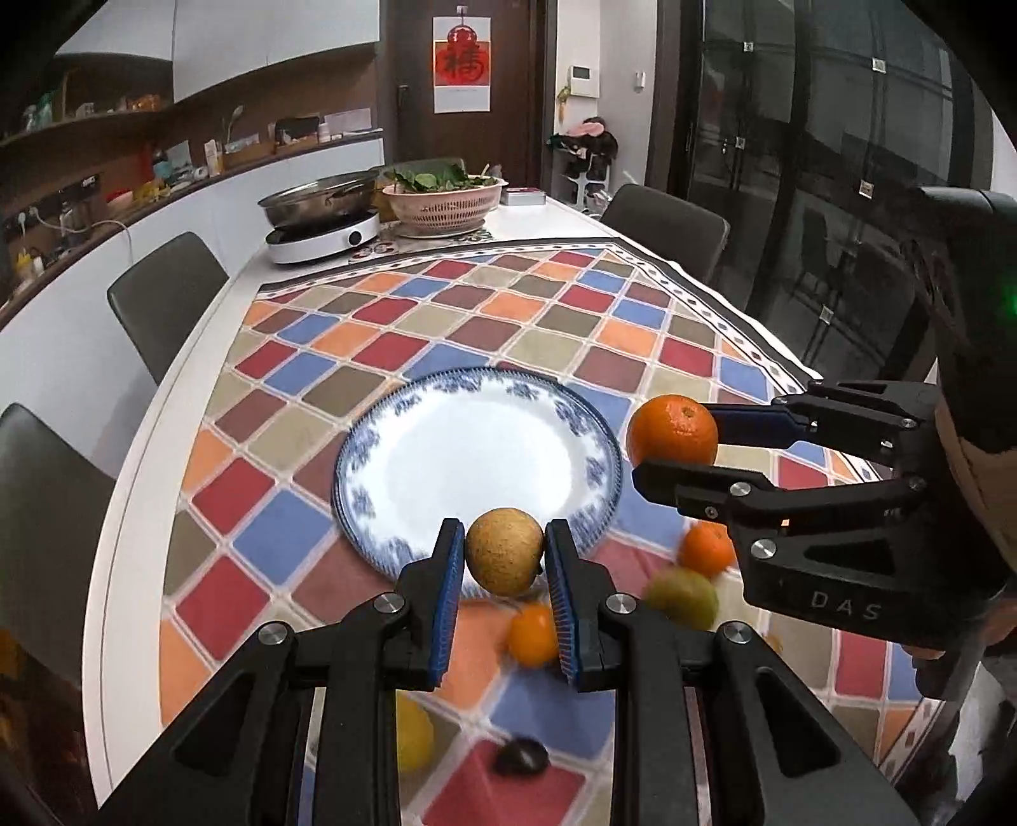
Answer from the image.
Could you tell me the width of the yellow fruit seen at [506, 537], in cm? 2.2 cm wide.
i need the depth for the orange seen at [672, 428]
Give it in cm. About 14.2 cm from the camera.
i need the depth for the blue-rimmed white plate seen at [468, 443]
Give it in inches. 12.5 in from the camera.
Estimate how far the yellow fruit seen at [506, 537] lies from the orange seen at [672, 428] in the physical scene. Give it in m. Somewhere around 0.080 m.
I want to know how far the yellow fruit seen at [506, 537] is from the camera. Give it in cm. Around 10.8 cm.
